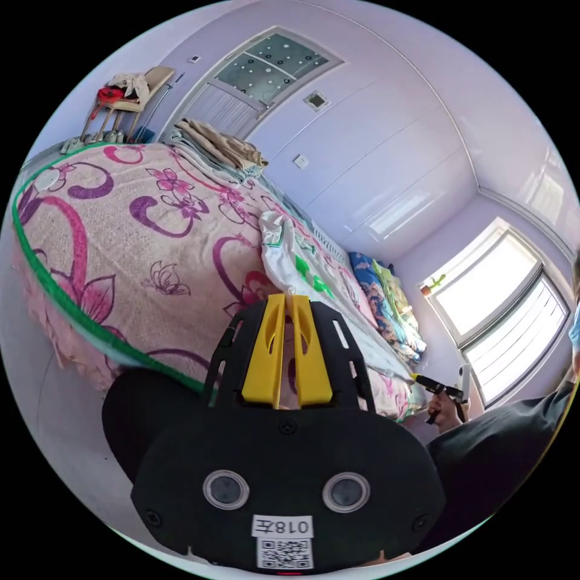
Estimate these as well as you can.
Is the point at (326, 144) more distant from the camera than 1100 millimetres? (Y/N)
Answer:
Y
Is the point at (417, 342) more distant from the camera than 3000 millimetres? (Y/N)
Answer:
N
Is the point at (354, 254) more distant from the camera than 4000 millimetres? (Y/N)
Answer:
N
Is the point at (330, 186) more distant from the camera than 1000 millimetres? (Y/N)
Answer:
Y
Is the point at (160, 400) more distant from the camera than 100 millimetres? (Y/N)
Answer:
Y
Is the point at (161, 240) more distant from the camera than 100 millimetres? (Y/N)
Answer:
Y
